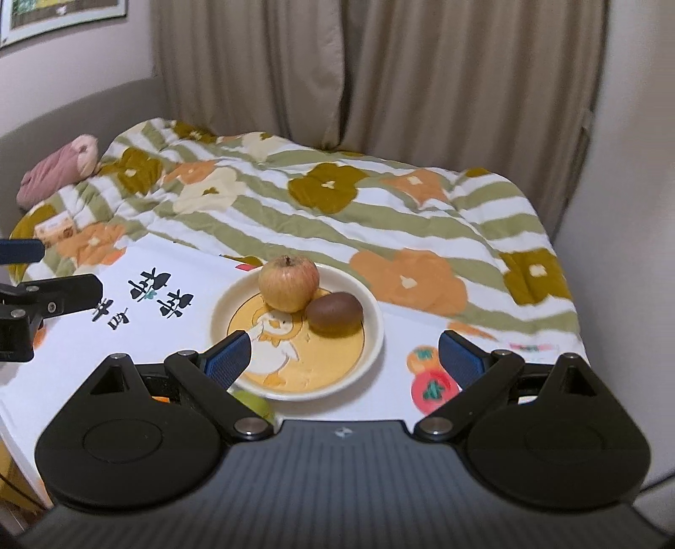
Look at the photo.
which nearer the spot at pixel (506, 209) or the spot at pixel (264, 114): The spot at pixel (506, 209).
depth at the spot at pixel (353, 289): 15.5 inches.
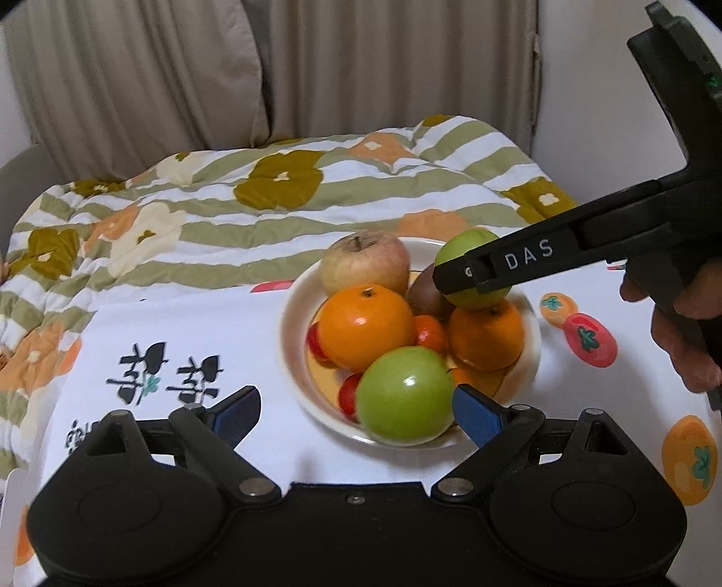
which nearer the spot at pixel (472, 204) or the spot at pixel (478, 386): The spot at pixel (478, 386).
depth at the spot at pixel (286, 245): 26.5 inches.
